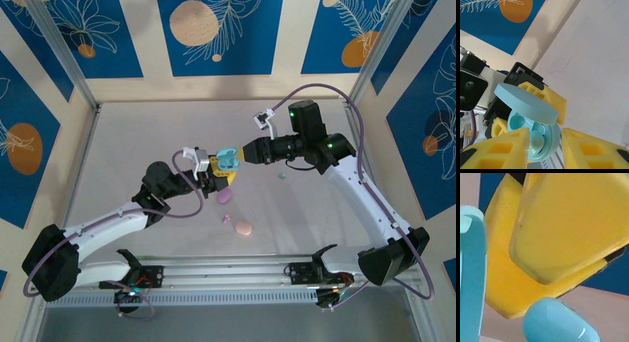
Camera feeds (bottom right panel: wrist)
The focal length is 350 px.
The z-distance from the camera to the blue earbud near (562,331) is 9.5 centimeters.
Of the spot at pixel (587,177) and the spot at pixel (525,284), nearest the camera position is the spot at pixel (587,177).
The Euclidean distance from the spot at pixel (531,251) to the spot at pixel (571,271) measures 1.2 centimeters.
